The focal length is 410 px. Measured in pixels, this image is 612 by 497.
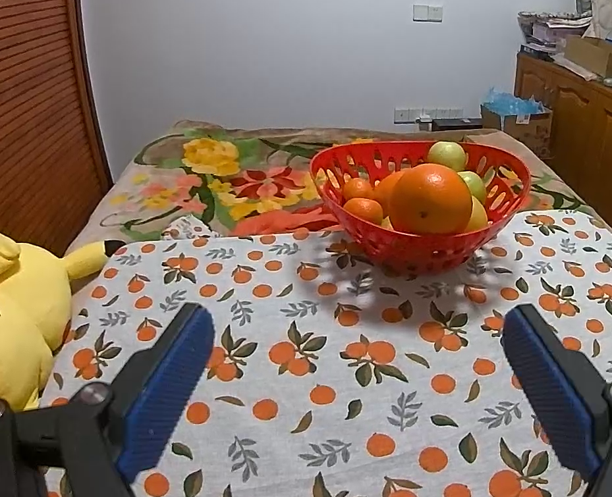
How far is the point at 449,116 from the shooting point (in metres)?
2.242

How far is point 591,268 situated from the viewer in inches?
15.77

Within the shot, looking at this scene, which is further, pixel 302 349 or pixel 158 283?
pixel 158 283

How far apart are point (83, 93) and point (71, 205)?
36.7cm

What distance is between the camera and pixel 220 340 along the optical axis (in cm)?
38.1

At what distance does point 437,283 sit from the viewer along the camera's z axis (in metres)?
0.421

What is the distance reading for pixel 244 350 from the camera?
0.369m

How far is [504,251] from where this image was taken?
1.486ft

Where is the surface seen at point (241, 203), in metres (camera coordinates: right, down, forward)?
(-0.186, -0.127, 1.145)

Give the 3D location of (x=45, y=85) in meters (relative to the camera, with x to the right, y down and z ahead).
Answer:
(-0.757, -0.419, 0.899)

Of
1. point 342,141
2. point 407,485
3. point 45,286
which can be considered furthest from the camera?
point 342,141

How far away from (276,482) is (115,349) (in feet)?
0.694

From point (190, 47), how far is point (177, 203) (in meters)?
1.331

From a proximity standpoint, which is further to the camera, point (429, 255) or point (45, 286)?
point (45, 286)

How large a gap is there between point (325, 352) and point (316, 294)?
0.081m

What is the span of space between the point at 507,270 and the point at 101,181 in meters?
1.306

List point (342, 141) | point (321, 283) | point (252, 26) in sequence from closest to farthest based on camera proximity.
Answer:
point (321, 283), point (342, 141), point (252, 26)

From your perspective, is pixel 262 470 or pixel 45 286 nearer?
pixel 262 470

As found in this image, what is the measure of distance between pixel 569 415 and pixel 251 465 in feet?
0.847

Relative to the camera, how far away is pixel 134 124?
2.216 metres

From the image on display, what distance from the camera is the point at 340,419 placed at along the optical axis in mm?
301

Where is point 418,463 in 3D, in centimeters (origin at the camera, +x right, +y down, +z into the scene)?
(7.6, 16.1, 25.9)

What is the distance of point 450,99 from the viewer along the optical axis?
2176 mm
